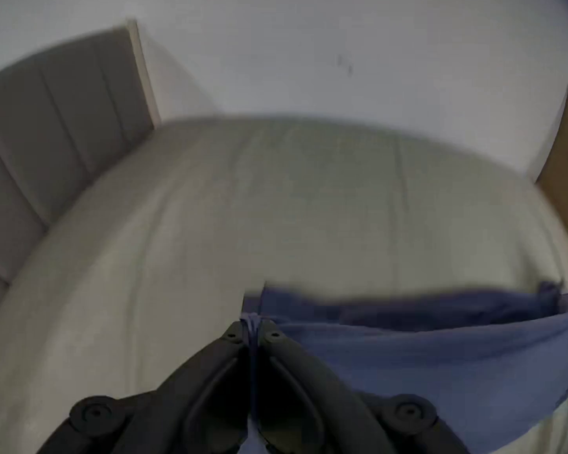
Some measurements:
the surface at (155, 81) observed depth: 53 cm
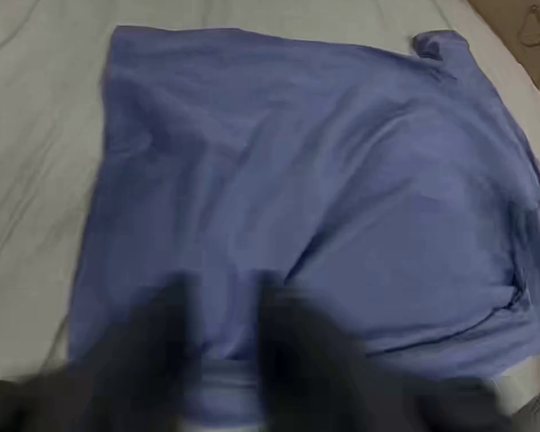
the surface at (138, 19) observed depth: 30 cm
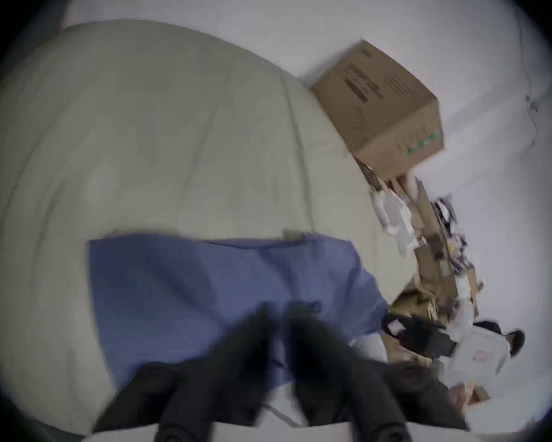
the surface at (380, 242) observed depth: 56 cm
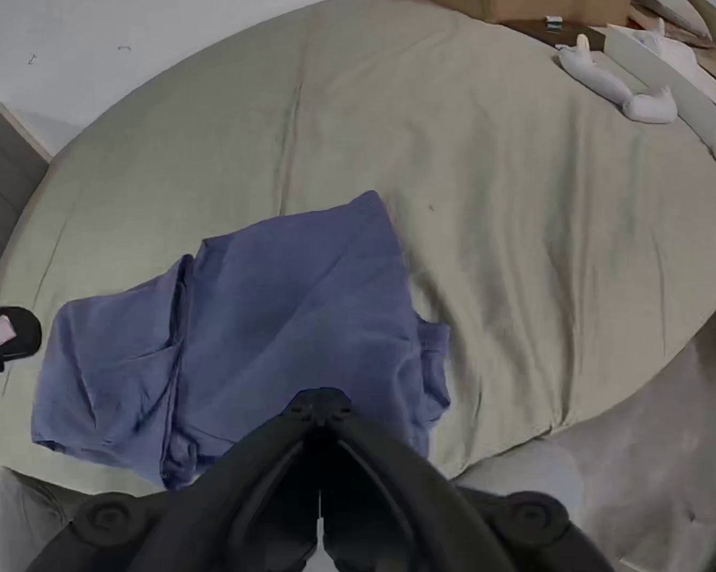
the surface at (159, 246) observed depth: 29 cm
